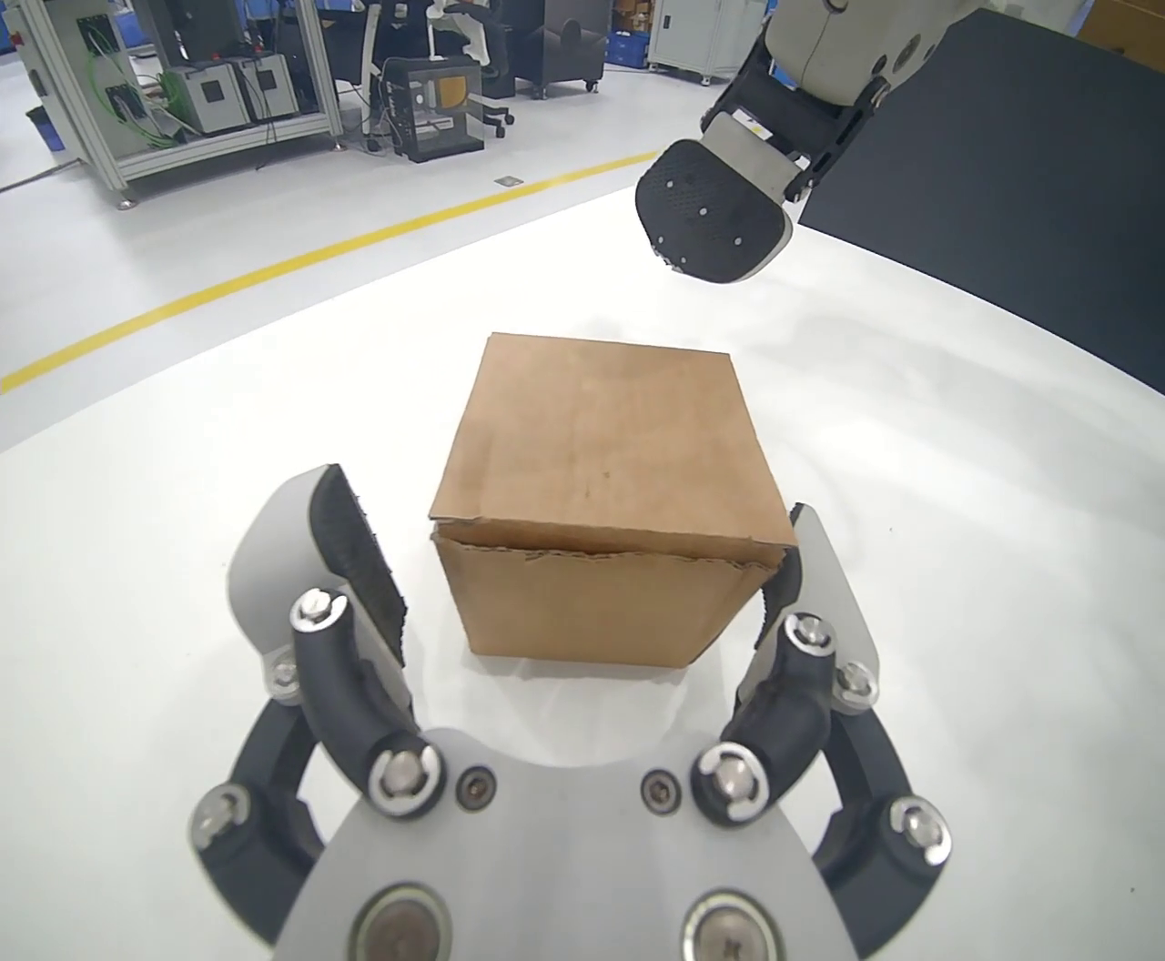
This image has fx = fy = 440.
- grip width for the little ragged: 0.08 m
- range to the little ragged: 0.10 m
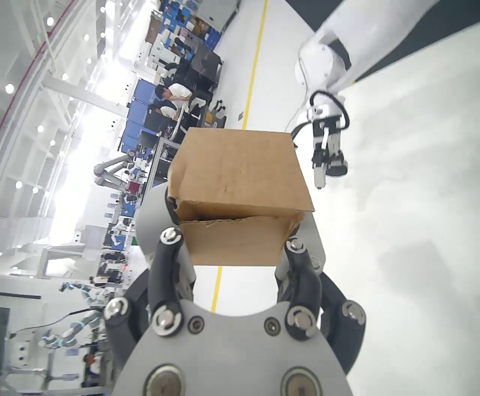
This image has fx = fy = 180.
- grip width for the carton: 0.08 m
- range to the carton: 0.10 m
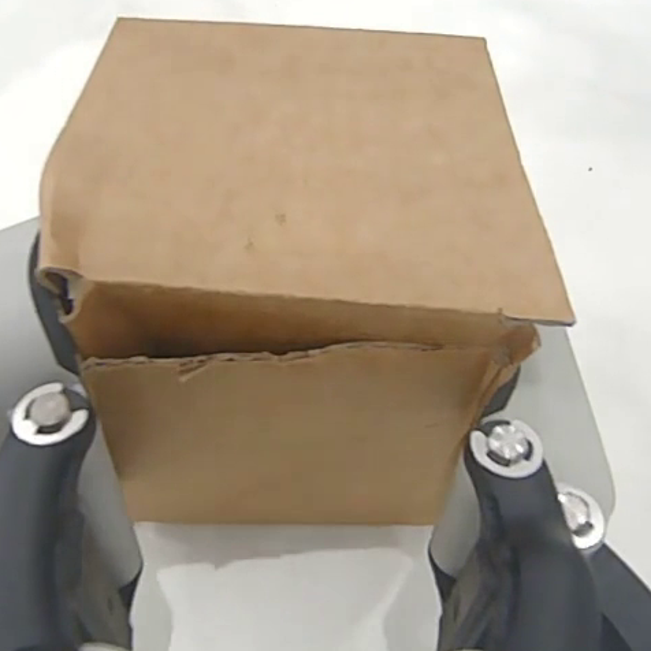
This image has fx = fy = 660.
- range to the carton: 0.11 m
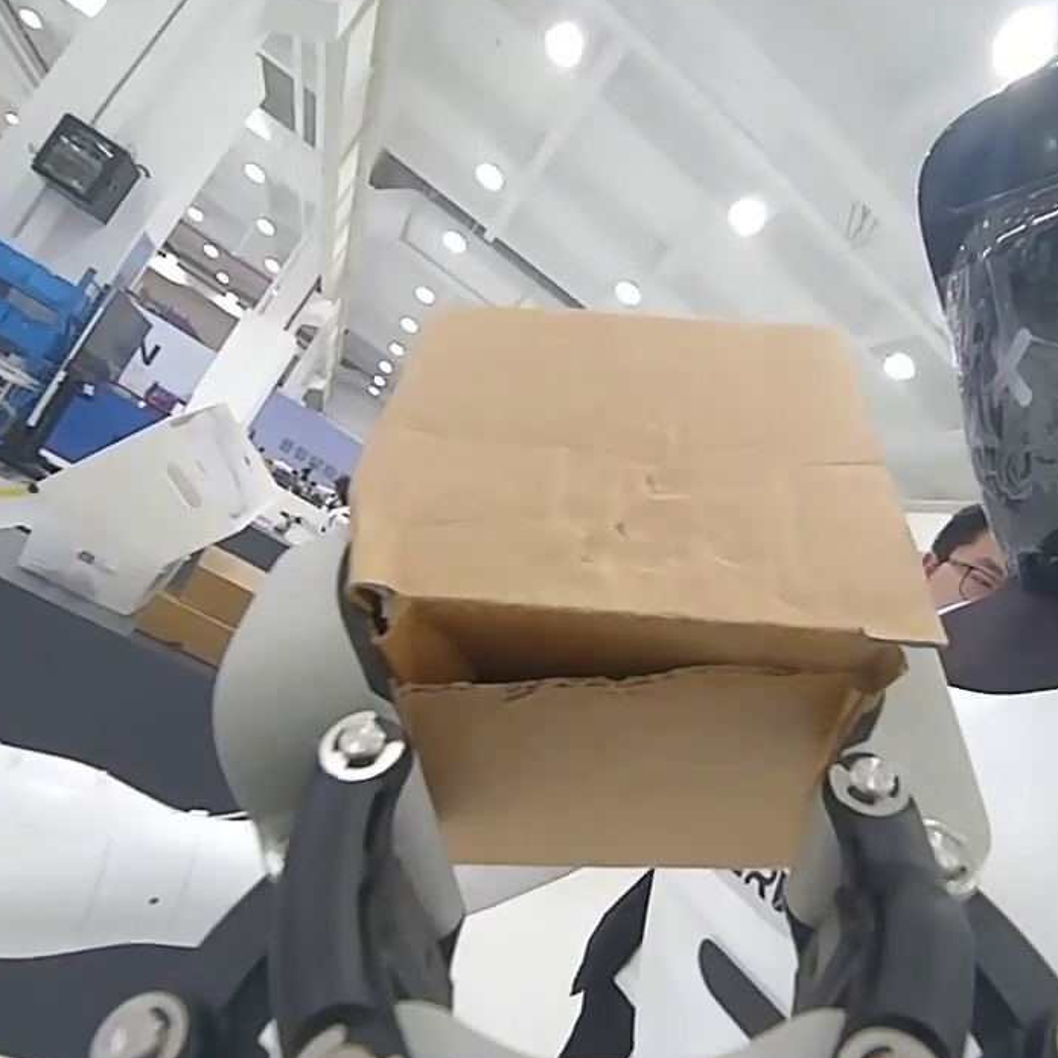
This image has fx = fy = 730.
- range to the carton: 0.11 m
